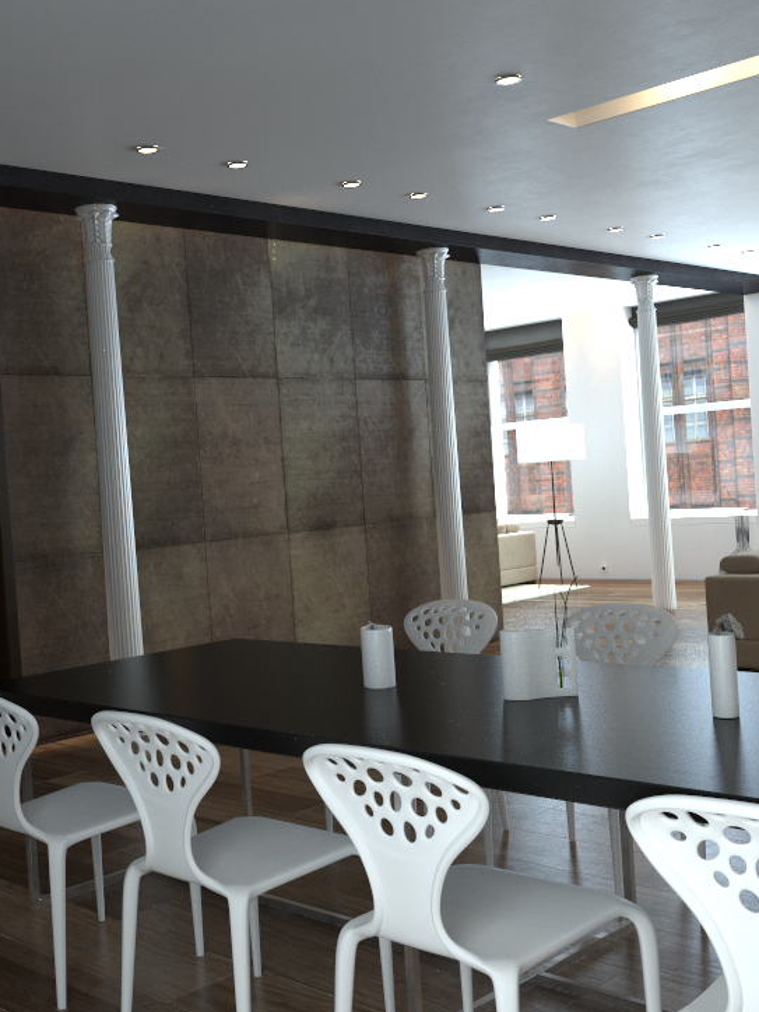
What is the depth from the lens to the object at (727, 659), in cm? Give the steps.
Opposite edges: (725, 613), (725, 719)
True size across the line of sight ≈ 24.1 cm
Apparent size = 719 - 613 = 106 px
Focal length ≈ 1240 px
Depth = focal length * true size / apparent size = 1240 * 24.1 / 106 = 281.9 cm
